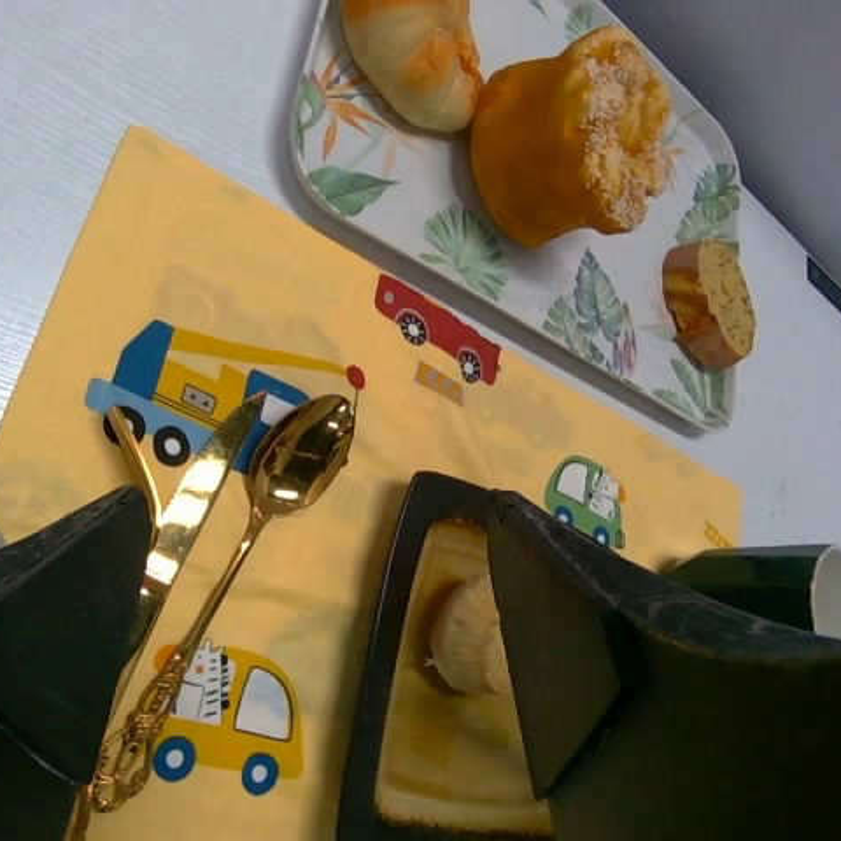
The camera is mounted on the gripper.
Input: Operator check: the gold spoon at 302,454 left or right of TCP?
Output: left
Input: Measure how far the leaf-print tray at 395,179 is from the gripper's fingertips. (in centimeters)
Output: 31.1 cm
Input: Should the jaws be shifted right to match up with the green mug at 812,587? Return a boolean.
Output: true
